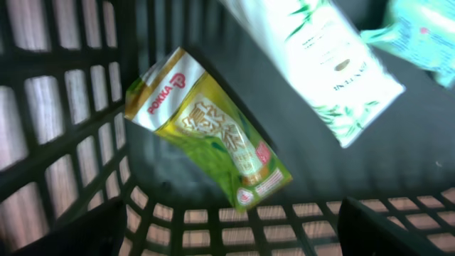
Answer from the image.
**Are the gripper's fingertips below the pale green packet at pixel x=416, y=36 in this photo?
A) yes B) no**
A

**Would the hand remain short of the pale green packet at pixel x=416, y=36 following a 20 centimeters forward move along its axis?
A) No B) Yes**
A

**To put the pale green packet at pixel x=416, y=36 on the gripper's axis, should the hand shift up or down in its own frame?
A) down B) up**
B

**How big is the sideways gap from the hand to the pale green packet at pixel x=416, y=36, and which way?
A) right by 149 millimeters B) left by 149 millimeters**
A

